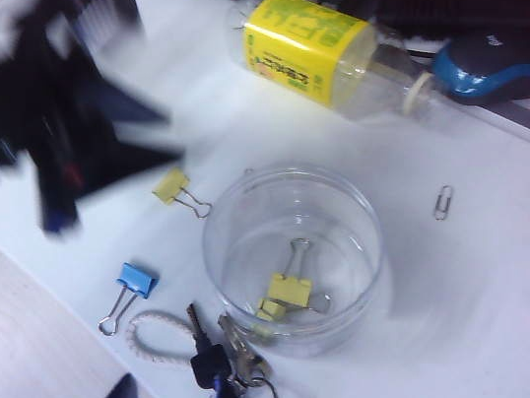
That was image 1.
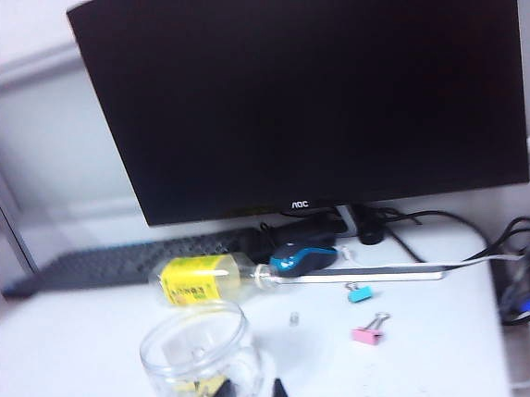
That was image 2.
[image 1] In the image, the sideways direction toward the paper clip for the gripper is left.
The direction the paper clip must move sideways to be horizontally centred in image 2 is left.
